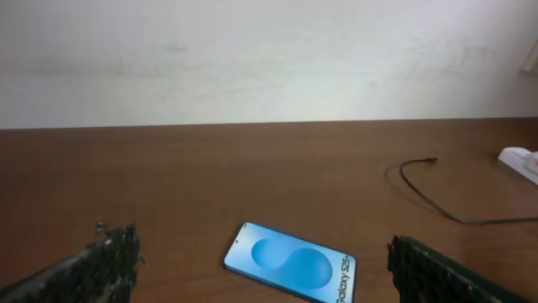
Which direction, left or right, aligns the end effector with the phone? Easy: right.
Where does the phone lie vertically with respect to the gripper's line of approach, according to the wrist camera? A correction of 8.1 inches down.
How much more forward travel do the fingers need to be level with the phone? 6.6 inches in the pointing direction.
